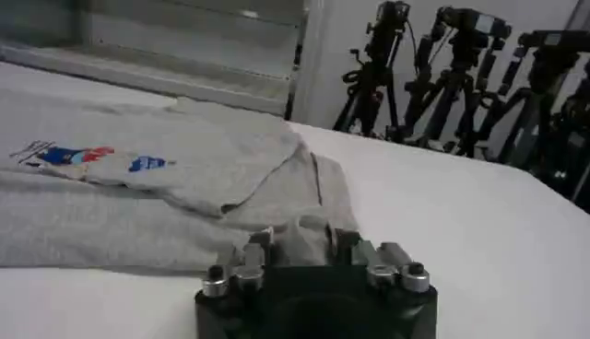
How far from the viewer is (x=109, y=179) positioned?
269 millimetres

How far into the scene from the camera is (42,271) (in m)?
0.18

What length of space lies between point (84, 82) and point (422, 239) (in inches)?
24.24

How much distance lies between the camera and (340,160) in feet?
1.39

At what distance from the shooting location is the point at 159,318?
0.549ft

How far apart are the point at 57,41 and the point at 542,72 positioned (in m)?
1.70

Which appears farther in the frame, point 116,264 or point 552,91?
point 552,91

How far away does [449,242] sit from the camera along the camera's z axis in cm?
28.8

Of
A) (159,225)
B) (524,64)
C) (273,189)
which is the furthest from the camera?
(524,64)

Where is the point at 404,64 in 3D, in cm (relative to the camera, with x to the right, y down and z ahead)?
(45.8, -47.9, 131.9)

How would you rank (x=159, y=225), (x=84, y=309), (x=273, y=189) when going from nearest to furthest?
(x=84, y=309)
(x=159, y=225)
(x=273, y=189)

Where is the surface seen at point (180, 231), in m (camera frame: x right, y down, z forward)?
(-0.089, 0.042, 0.229)

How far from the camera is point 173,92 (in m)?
0.94

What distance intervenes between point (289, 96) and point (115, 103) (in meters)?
0.43

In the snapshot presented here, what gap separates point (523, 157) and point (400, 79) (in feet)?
1.89

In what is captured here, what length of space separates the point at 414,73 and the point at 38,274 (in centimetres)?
139.2

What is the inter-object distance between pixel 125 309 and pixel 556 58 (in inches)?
48.93

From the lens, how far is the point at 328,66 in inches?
51.59

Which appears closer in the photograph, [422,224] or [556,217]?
[422,224]

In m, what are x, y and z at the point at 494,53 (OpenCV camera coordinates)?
(0.854, -0.530, 1.317)

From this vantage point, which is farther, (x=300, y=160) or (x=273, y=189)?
(x=300, y=160)

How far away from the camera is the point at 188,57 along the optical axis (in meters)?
1.27

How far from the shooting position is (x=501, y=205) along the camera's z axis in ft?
1.26
